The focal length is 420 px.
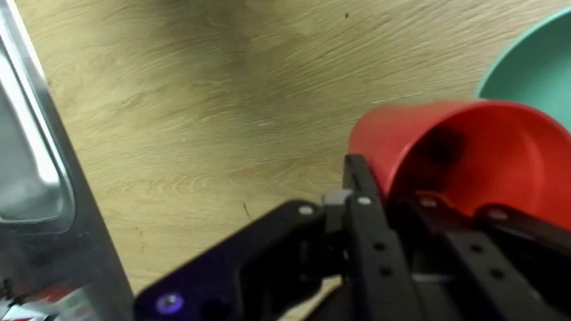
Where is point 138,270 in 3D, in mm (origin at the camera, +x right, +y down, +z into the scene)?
(-223, 166, 642)

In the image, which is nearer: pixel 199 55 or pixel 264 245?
pixel 264 245

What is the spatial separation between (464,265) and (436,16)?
25.4 cm

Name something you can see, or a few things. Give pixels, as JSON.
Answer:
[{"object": "cup", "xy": [512, 161]}]

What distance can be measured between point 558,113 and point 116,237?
58.7cm

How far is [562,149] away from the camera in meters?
0.162

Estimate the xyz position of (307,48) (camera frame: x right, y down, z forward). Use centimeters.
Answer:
(1.9, -9.8, 36.2)

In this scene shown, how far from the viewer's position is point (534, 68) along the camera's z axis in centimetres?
25.8

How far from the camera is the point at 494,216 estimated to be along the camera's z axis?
0.392 feet

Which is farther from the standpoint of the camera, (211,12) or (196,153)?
(196,153)

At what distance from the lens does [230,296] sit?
0.089m

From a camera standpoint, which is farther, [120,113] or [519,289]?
[120,113]

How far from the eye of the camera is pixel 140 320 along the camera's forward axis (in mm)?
80

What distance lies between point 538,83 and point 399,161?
17.9cm

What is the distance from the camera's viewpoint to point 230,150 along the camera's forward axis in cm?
45.2

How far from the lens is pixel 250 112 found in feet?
1.376

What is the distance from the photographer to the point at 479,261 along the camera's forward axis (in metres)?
0.093
